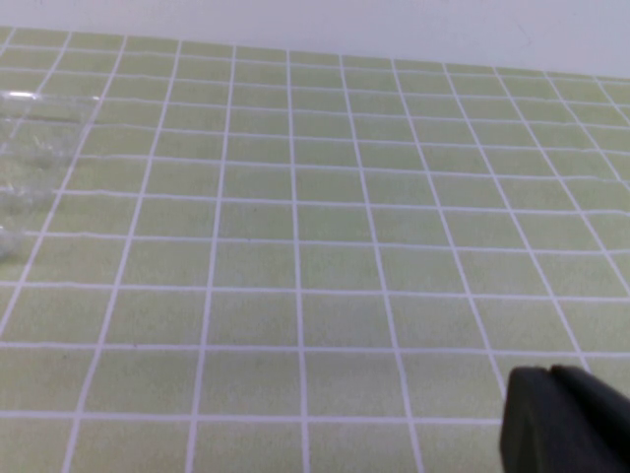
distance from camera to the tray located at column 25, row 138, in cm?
about 39.8 cm

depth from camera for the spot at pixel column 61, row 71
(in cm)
about 46.4 cm

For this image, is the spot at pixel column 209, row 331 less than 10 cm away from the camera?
nope

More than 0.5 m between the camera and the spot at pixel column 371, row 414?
nope

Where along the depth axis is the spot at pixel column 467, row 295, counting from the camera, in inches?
about 13.2 in

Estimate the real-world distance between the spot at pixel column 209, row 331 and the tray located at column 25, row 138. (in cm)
about 20.6 cm

